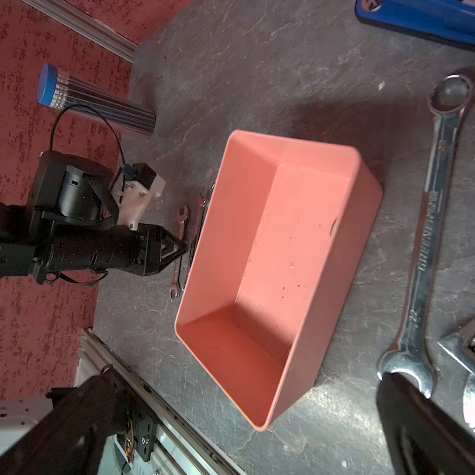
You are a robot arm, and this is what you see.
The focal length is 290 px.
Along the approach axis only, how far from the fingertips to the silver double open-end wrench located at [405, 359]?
about 11.1 cm
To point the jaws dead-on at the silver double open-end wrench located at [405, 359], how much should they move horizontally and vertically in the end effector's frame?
14.0 cm to the right, then 11.3 cm down
